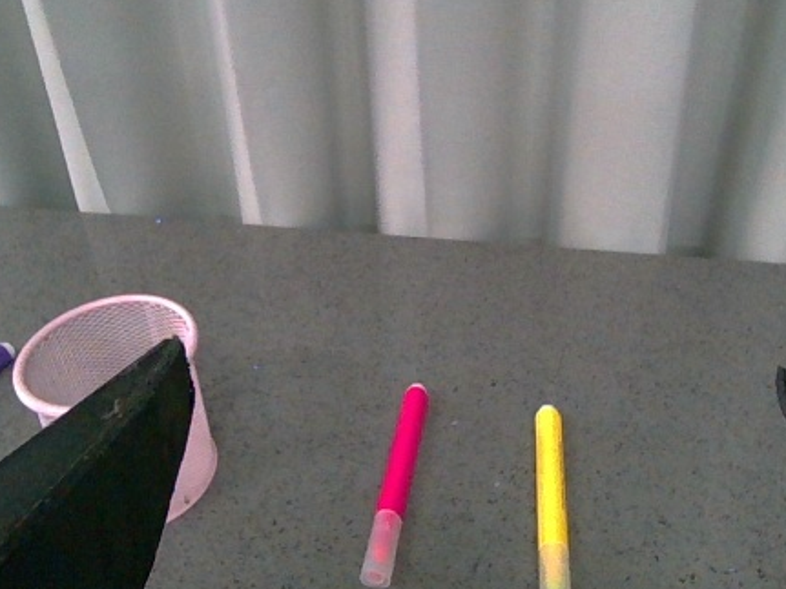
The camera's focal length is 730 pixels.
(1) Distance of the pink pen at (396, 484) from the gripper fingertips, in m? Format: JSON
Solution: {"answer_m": 0.335}
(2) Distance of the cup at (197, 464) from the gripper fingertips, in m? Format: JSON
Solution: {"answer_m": 0.358}
